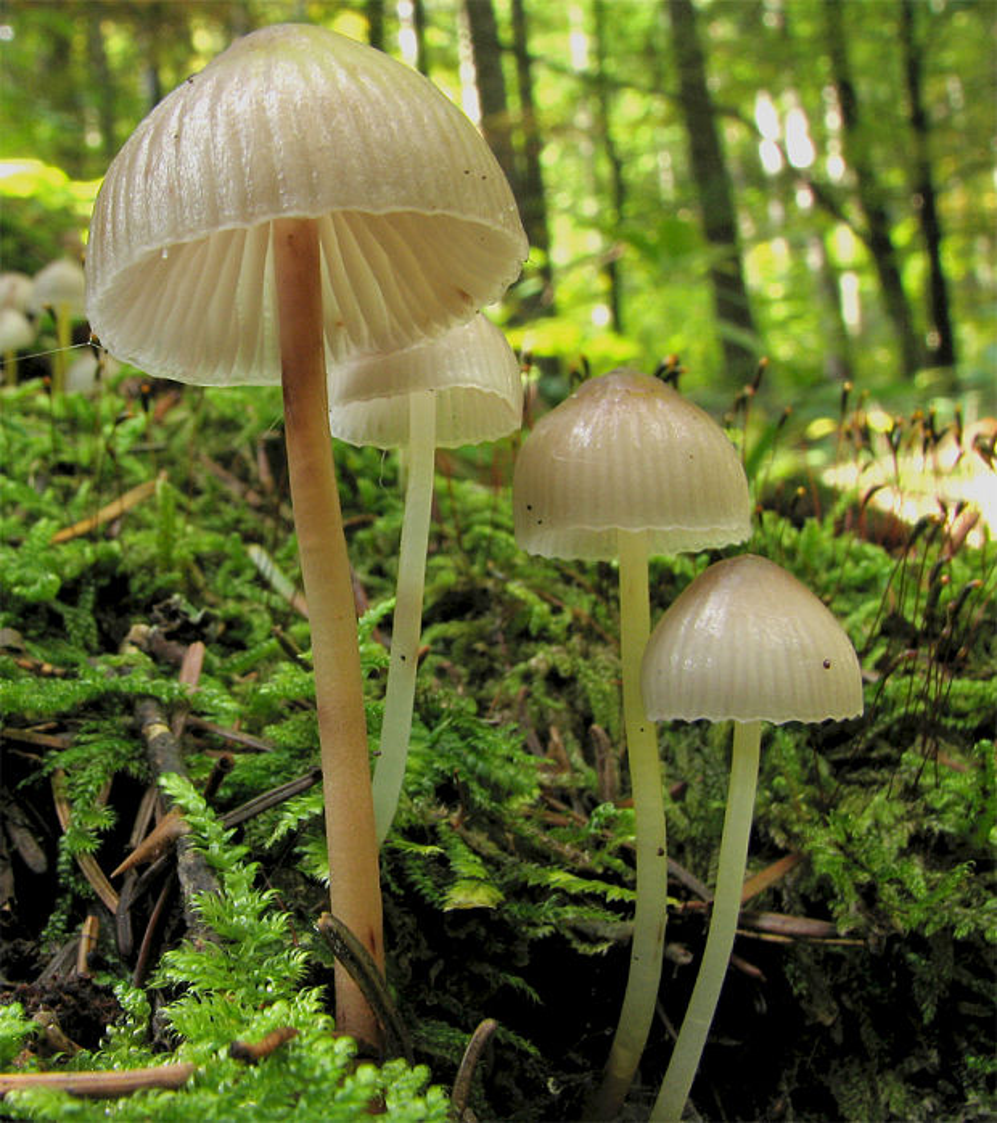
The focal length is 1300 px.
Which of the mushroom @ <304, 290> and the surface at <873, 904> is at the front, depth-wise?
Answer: The mushroom @ <304, 290>.
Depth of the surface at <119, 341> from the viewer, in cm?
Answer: 10.1 centimeters.
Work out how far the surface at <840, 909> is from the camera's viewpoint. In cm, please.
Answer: 12.4 centimeters.
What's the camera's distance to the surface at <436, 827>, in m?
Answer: 0.121 meters.
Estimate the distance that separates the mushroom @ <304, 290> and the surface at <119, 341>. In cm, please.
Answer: 1.7 centimeters.
